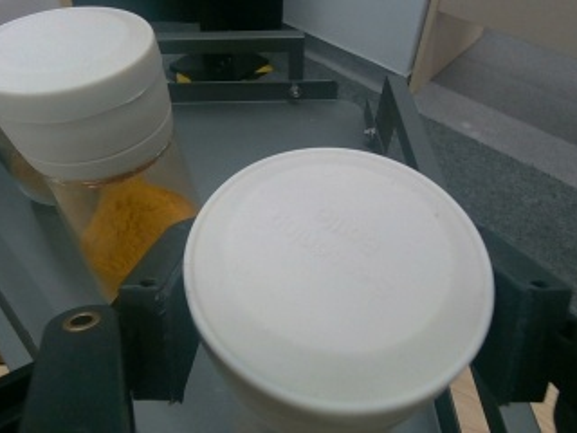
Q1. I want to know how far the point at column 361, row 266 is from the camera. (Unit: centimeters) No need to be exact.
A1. Approximately 8 centimeters

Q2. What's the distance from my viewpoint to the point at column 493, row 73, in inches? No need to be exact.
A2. Approximately 72 inches

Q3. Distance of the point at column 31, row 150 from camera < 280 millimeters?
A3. Yep

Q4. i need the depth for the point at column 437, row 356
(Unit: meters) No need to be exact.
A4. Approximately 0.07 meters

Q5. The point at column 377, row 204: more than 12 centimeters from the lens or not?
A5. Nope

